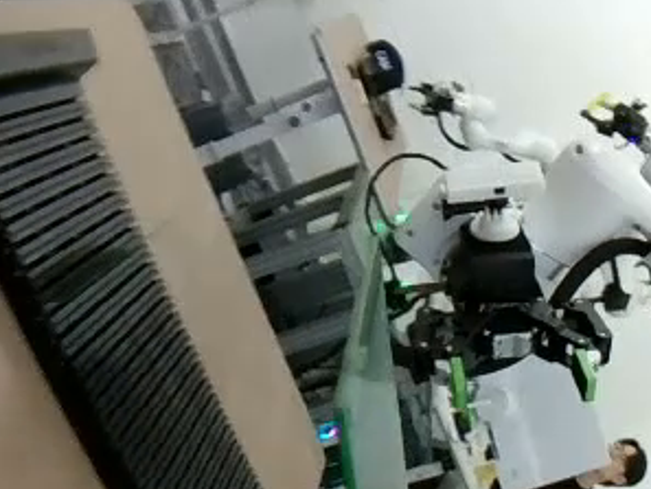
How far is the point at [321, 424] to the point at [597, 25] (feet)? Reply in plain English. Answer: Roughly 7.3 feet in a straight line.
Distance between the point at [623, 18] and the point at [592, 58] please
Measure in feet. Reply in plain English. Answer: The distance is about 0.8 feet.
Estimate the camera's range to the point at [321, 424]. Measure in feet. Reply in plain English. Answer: The camera is 9.1 feet from the point at [321, 424].
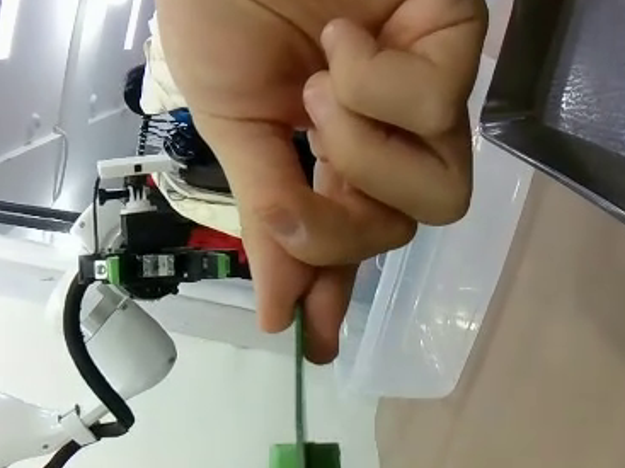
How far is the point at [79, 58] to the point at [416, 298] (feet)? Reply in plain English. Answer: Roughly 13.8 feet in a straight line.
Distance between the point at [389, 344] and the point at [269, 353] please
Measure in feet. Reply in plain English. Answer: The distance is about 4.4 feet.
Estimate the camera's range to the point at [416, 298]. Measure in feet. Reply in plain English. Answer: The camera is 1.6 feet from the point at [416, 298].
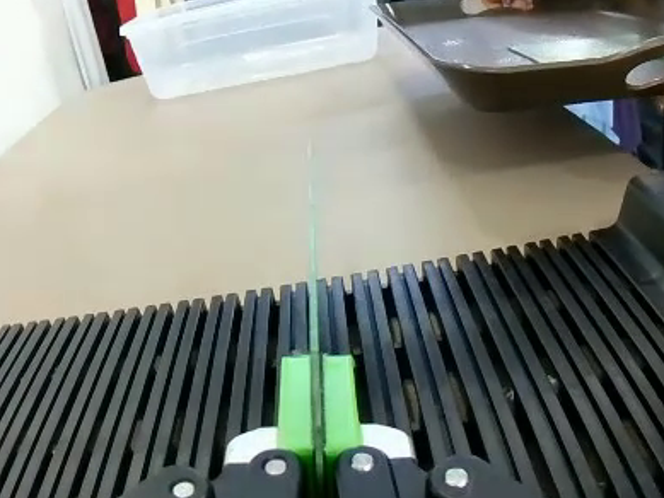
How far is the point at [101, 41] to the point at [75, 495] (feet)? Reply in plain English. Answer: Roughly 7.5 feet in a straight line.
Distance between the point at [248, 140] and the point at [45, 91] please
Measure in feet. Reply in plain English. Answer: The distance is about 5.3 feet.
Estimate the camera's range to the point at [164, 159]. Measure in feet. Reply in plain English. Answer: The camera is 1.7 feet from the point at [164, 159].
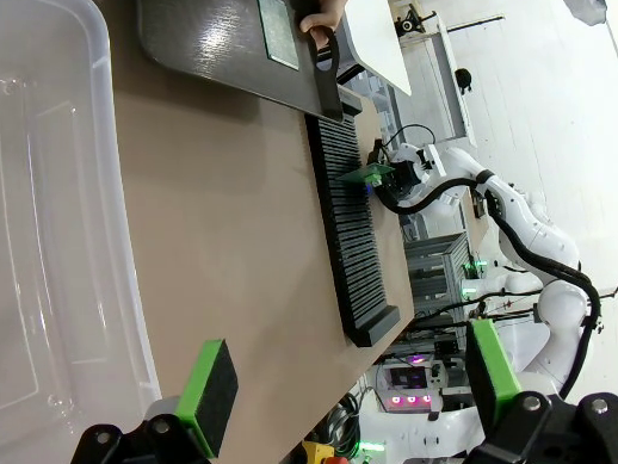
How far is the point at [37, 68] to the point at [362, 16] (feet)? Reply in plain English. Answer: Roughly 3.8 feet in a straight line.
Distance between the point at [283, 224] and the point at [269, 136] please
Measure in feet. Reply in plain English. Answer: The distance is about 0.4 feet.
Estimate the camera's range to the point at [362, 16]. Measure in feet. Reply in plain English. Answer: The camera is 4.0 feet from the point at [362, 16].
